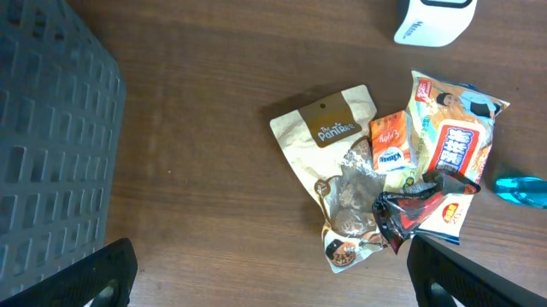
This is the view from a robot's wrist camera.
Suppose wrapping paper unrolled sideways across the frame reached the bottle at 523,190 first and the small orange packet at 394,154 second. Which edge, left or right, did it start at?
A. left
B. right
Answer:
B
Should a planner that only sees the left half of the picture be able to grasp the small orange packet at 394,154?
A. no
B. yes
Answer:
A
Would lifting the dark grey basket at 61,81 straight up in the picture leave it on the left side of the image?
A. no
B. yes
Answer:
B
